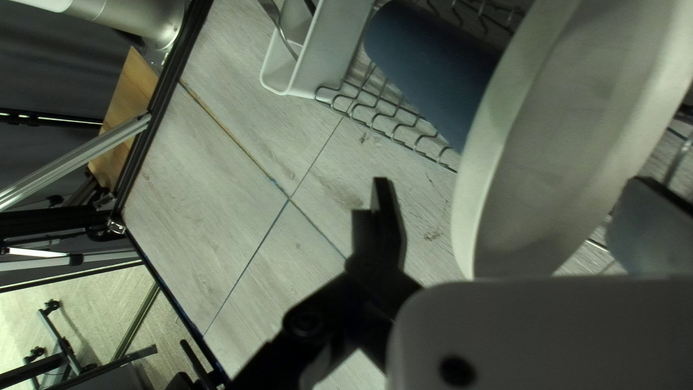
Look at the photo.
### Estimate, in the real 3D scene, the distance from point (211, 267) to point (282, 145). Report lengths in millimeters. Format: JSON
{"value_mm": 245}

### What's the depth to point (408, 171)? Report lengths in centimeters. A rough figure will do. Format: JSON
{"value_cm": 44}

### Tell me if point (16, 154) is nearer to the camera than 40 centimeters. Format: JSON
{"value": false}

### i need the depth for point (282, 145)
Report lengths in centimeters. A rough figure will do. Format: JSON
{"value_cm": 53}

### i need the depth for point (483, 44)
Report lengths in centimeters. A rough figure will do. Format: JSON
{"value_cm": 31}

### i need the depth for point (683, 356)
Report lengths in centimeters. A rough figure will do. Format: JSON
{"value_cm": 7}

